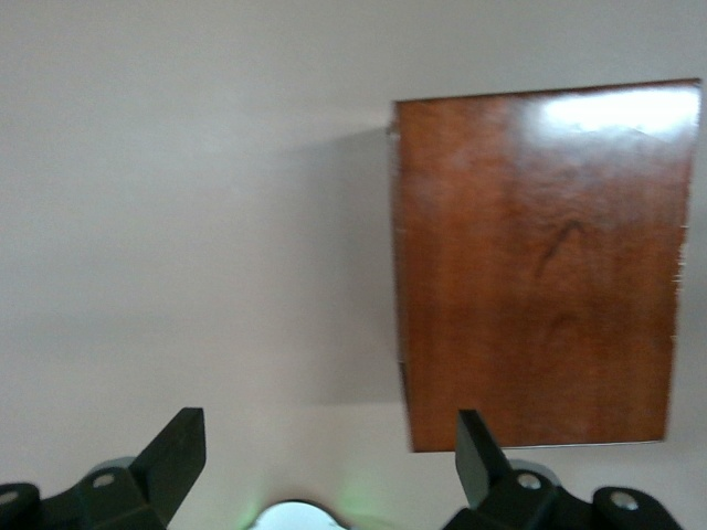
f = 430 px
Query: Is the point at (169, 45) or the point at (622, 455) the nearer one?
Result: point at (169, 45)
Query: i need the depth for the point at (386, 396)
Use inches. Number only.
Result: 26.1
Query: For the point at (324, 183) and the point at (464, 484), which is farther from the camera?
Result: point at (324, 183)
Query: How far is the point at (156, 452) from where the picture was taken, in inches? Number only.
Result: 4.7
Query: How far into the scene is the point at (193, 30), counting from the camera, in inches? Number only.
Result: 22.1
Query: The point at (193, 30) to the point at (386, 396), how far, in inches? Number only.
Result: 23.1
